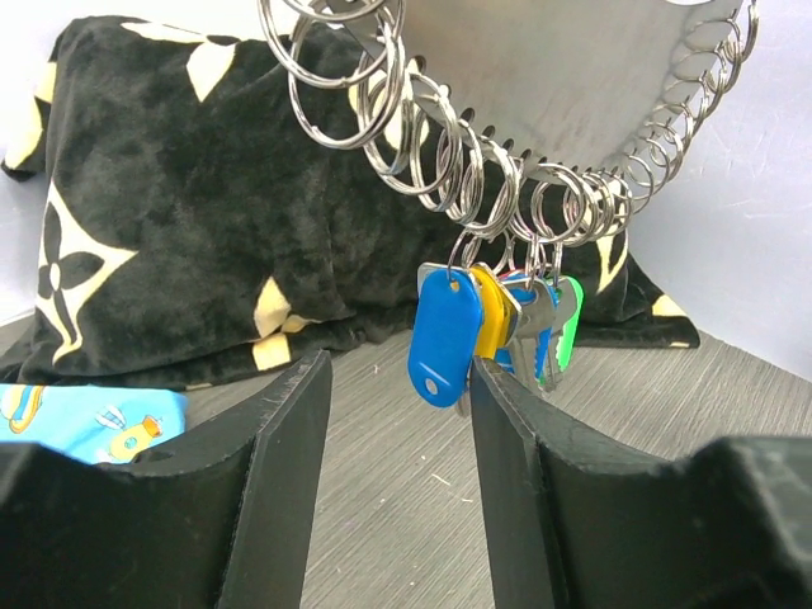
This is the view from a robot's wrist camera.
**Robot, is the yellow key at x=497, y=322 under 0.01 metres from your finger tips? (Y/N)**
N

